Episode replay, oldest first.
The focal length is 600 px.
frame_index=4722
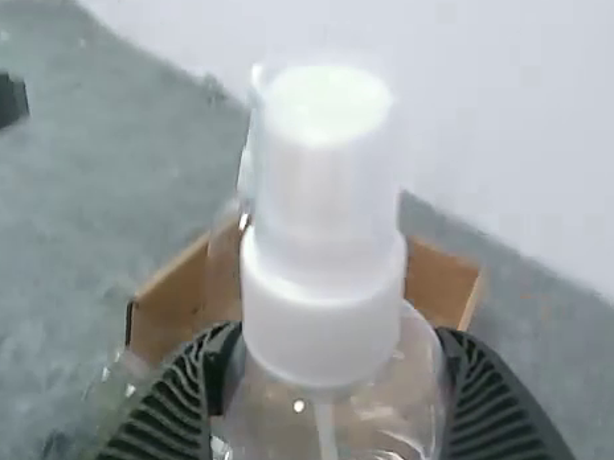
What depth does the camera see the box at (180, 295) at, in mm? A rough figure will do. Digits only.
347
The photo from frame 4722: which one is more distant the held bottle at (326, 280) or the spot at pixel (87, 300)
spot at pixel (87, 300)
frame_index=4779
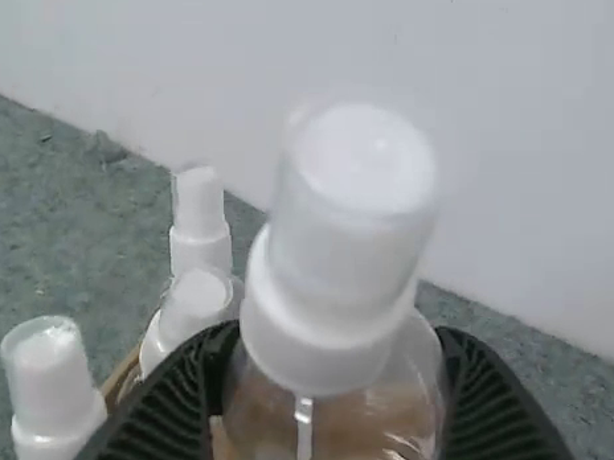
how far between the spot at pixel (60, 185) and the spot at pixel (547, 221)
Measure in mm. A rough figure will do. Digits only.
337
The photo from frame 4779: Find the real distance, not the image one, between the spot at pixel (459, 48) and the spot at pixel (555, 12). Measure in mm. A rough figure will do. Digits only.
53
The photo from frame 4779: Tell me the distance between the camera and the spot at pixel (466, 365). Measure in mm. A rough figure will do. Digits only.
107
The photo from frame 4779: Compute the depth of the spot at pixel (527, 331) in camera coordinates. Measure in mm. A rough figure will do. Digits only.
380
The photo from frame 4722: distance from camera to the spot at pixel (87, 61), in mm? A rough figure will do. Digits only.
614
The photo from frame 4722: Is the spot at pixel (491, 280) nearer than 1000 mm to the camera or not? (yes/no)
Yes.
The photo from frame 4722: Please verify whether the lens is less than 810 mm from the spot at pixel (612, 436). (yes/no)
Yes.
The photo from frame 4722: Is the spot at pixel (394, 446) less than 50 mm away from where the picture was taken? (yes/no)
No.
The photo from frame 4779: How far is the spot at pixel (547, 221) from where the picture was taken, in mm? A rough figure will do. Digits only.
347
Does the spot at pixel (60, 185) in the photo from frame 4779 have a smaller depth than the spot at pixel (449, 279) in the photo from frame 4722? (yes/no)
No.
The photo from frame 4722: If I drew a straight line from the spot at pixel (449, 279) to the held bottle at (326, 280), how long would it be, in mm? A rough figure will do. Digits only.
312
